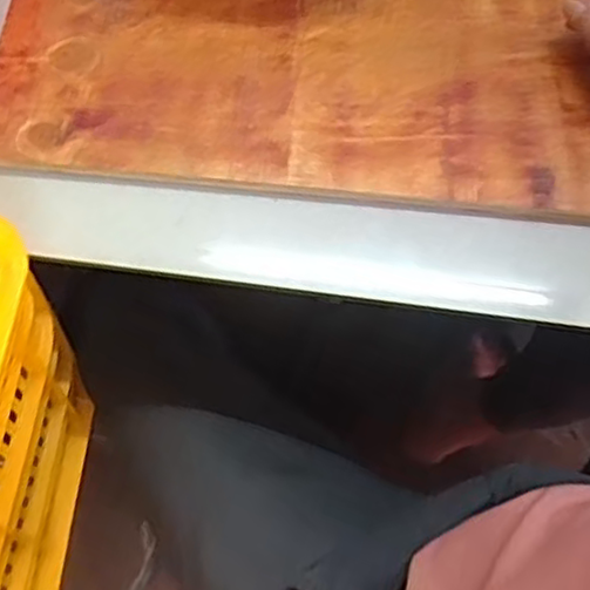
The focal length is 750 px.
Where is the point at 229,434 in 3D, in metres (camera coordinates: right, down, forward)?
(-0.056, 0.103, 0.622)

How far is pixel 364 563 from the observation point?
55.3 centimetres

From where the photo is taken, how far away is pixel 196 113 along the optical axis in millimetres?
505

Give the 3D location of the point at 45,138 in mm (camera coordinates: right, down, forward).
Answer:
(-173, -107, 488)

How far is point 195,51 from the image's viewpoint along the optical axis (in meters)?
0.517

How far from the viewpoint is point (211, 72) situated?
1.685ft

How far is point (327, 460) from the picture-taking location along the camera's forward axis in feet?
2.095

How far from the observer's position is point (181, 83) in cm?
51.1

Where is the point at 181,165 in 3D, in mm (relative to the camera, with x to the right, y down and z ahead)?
(-77, -87, 491)

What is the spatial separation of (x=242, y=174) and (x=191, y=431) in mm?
230

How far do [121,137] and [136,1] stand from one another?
11.7 cm

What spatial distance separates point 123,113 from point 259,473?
29.1 cm

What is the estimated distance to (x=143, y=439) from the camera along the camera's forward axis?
2.057 ft

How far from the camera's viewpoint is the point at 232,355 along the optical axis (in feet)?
3.418

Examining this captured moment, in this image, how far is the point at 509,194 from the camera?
0.501 metres

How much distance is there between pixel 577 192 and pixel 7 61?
0.399 meters
